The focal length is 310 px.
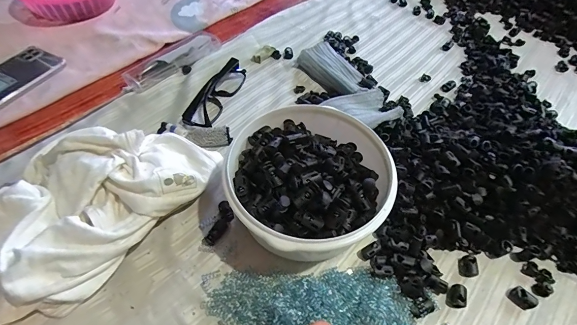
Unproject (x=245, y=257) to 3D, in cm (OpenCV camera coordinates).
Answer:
(-4.4, 9.6, 31.6)

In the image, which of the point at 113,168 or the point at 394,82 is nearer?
the point at 113,168

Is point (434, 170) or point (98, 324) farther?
point (434, 170)

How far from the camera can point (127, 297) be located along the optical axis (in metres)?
0.291

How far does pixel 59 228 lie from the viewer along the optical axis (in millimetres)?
276

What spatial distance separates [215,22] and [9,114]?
36.8 centimetres

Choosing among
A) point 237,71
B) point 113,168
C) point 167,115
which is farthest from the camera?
point 237,71

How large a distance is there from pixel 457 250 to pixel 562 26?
52.9 cm

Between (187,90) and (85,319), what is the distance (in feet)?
0.982

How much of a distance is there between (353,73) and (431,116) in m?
0.125

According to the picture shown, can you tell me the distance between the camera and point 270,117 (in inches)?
13.31

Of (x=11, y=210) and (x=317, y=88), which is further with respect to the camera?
(x=317, y=88)

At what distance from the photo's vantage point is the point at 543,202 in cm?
33.2

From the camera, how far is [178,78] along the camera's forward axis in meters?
0.471

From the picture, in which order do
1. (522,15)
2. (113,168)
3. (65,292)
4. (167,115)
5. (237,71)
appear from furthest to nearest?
(522,15)
(237,71)
(167,115)
(113,168)
(65,292)

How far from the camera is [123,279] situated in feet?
0.994

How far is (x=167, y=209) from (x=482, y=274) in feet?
1.072

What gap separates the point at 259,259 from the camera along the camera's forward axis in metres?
0.314

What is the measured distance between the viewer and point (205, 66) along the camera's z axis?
1.582 ft

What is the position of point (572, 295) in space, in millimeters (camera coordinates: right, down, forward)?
(277, 130, 304)

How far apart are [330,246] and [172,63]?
0.375 metres

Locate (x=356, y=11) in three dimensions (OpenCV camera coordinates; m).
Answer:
(0.135, -0.301, 0.620)

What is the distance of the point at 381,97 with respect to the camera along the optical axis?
0.432 meters
